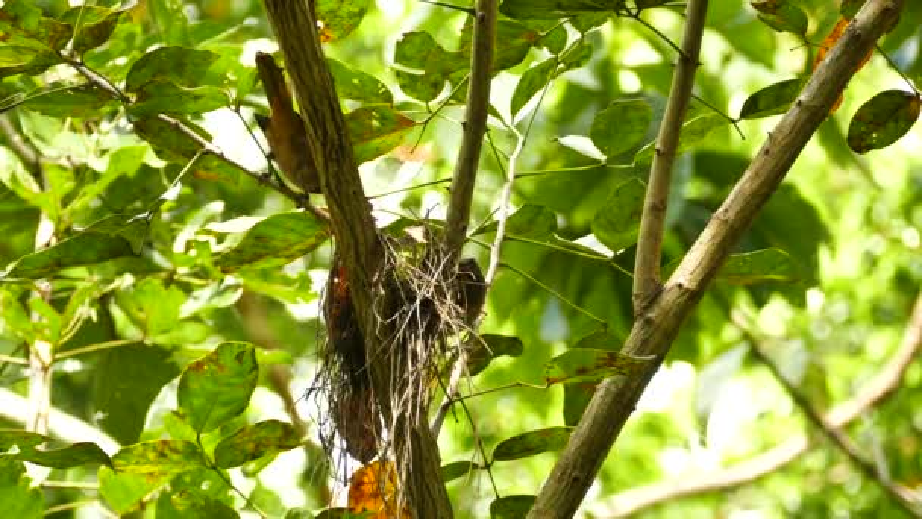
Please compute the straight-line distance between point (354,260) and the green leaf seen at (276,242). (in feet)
0.4 feet
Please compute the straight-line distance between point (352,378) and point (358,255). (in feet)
0.4 feet
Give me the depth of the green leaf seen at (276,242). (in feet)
5.1 feet
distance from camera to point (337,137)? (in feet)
4.6 feet
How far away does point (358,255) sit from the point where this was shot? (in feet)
4.7 feet
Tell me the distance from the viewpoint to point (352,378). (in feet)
5.0 feet
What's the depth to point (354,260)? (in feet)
4.7 feet
